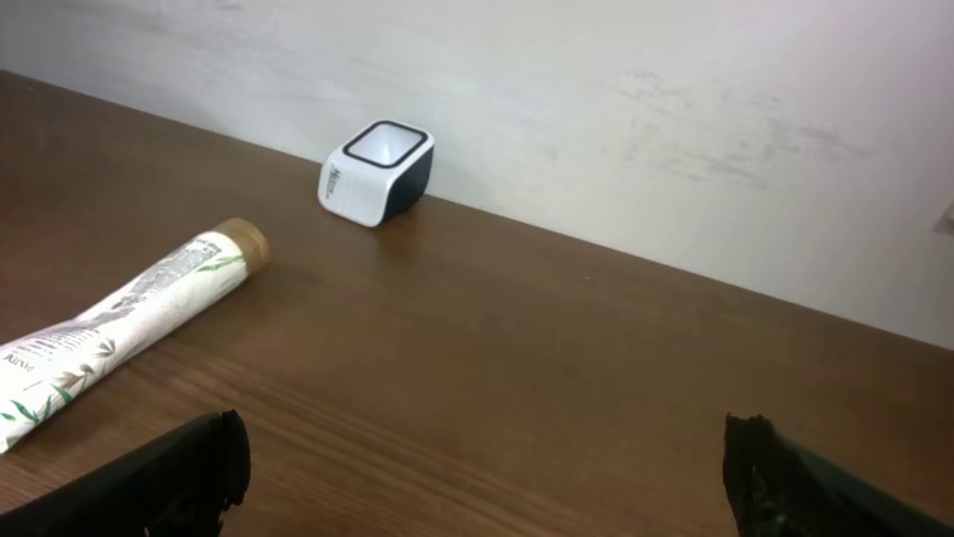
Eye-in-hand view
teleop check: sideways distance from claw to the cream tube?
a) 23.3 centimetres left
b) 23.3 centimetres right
a
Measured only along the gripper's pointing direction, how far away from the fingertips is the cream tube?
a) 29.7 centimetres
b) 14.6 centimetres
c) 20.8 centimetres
b
